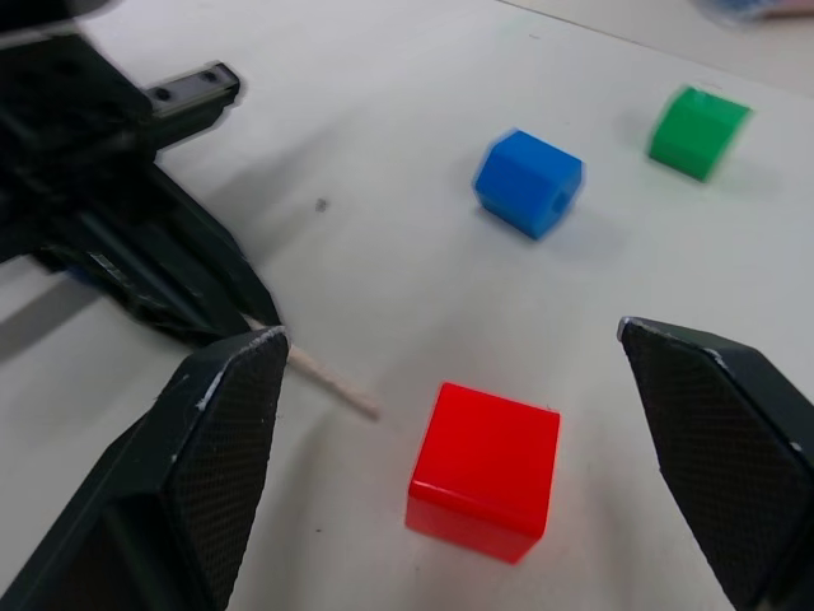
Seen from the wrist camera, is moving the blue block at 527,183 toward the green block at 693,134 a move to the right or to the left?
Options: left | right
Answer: right
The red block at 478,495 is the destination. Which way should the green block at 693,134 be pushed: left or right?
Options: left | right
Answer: left
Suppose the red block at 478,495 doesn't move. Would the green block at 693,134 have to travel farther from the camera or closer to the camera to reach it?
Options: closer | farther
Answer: closer
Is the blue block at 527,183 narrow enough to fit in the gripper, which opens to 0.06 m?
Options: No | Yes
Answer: Yes
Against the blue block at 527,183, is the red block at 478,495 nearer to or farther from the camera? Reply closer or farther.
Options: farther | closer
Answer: closer
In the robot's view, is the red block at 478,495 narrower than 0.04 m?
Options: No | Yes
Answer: Yes
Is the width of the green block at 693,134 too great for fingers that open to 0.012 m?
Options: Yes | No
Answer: Yes
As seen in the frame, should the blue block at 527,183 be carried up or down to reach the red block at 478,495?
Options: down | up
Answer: down
